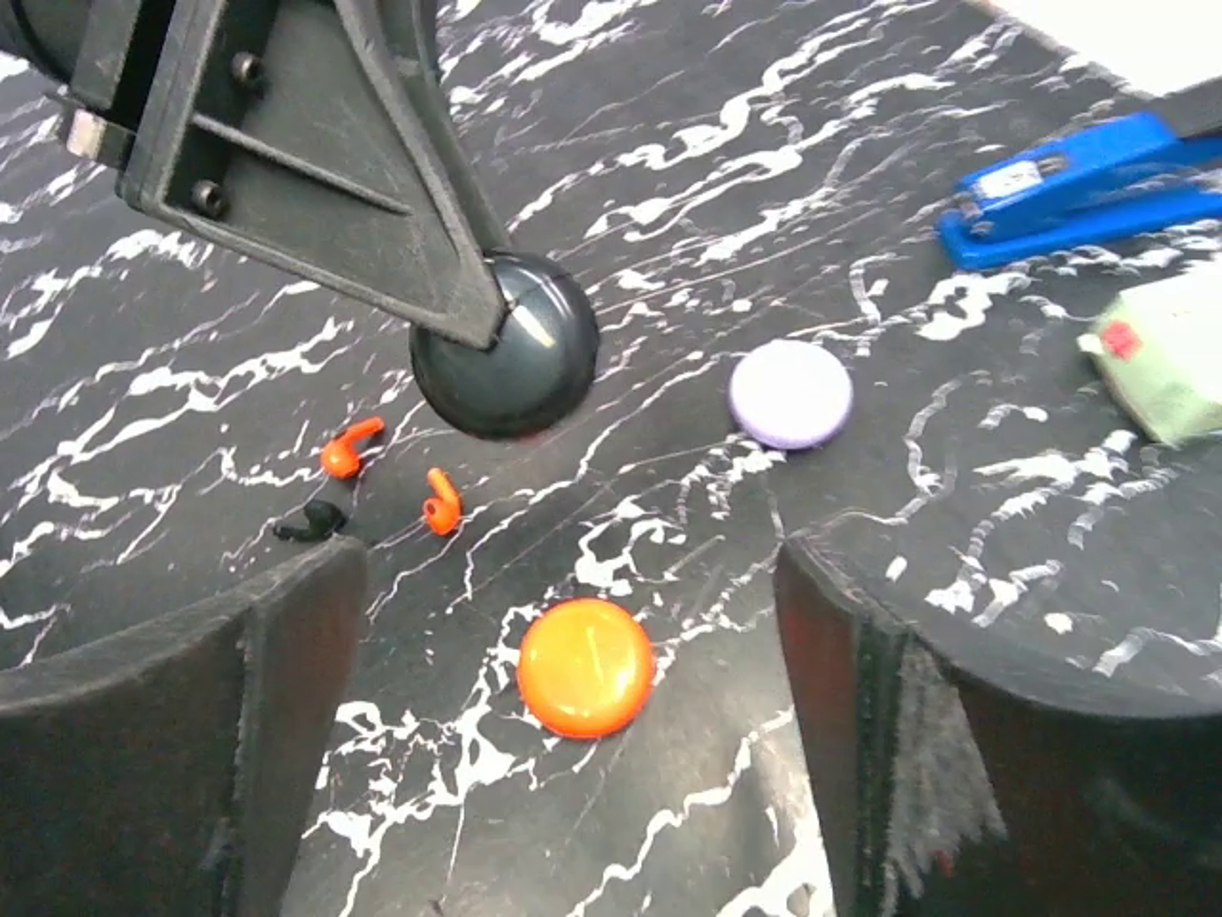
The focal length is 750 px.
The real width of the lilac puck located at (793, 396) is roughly 51 mm.
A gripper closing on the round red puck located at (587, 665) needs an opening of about 50 mm.
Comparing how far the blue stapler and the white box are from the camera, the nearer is the white box.
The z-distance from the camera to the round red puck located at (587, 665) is 265 mm.
